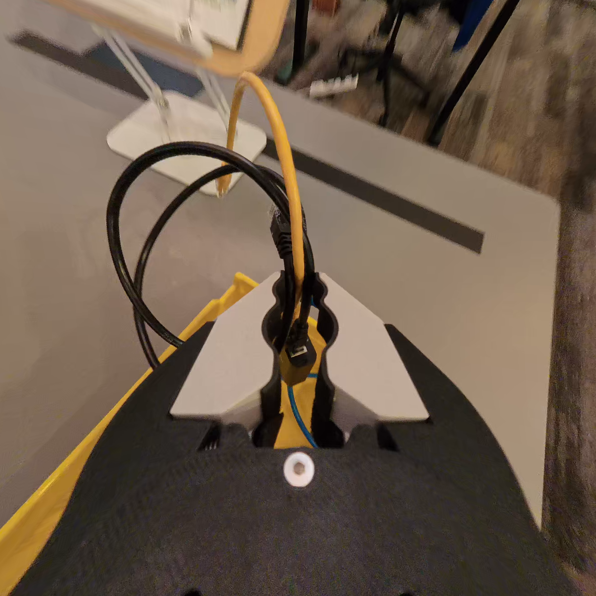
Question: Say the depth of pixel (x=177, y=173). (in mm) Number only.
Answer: 397

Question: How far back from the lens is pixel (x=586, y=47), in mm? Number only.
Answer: 2212

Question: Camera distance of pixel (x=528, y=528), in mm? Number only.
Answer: 46

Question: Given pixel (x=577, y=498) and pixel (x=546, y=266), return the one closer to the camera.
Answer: pixel (x=546, y=266)

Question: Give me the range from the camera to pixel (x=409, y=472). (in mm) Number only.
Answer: 49

